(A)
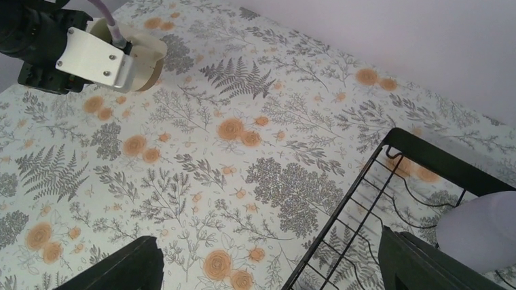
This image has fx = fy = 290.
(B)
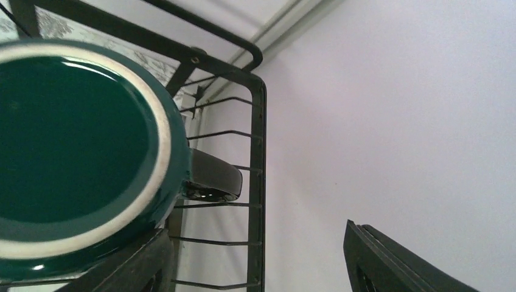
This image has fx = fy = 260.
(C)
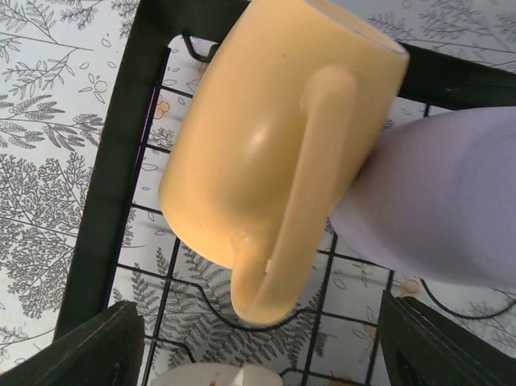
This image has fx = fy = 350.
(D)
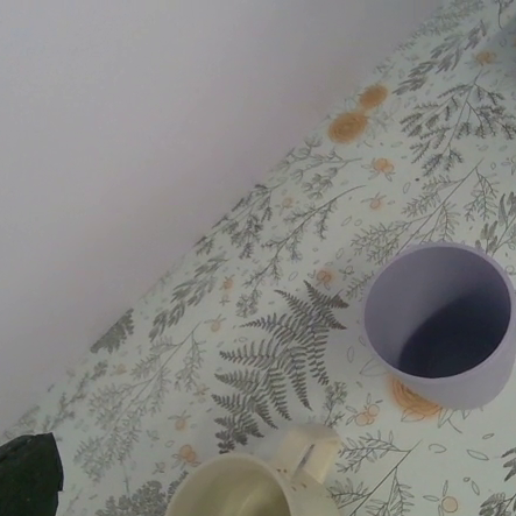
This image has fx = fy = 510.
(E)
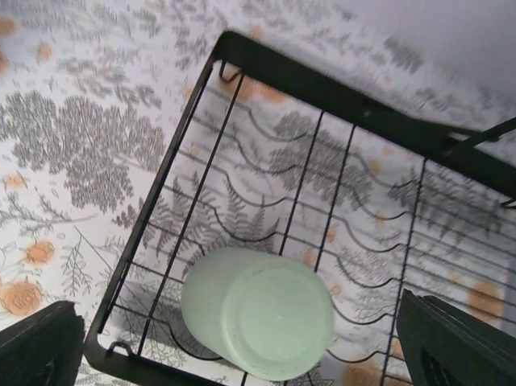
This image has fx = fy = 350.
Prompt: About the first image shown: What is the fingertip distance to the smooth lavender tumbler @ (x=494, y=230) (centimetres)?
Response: 28.0

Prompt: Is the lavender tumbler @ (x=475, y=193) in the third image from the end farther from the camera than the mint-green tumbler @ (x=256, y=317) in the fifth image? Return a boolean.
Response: false

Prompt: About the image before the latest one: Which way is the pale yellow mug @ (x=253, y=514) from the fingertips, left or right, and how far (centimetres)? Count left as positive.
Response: 2.5

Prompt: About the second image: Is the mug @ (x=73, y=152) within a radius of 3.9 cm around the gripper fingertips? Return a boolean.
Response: false

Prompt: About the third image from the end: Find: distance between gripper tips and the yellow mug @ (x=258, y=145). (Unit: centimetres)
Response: 5.6

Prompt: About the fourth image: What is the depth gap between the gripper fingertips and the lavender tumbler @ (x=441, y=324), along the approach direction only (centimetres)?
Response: 21.6

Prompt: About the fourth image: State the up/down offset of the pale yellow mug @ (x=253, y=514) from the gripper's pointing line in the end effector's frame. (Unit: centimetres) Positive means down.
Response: 22.9

